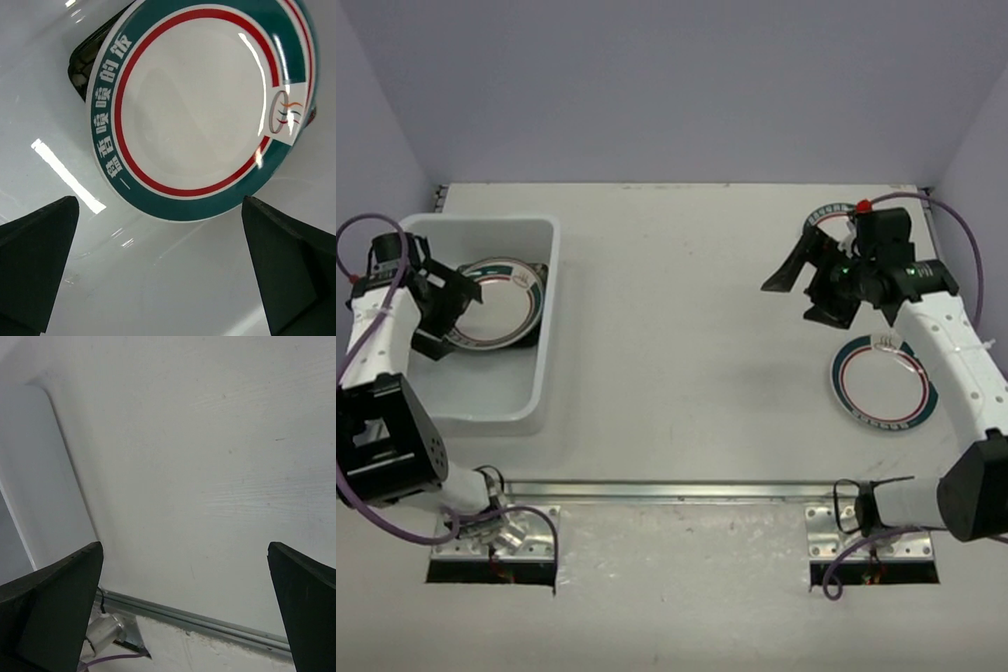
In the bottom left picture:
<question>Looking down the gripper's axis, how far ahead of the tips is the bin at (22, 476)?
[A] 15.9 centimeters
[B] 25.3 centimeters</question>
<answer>[B]</answer>
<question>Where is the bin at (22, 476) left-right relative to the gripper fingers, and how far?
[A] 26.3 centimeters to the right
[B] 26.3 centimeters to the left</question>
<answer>[B]</answer>
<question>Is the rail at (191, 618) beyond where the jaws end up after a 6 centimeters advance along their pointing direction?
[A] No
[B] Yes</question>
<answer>[B]</answer>
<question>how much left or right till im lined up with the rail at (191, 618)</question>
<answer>1.0 centimeters to the right</answer>
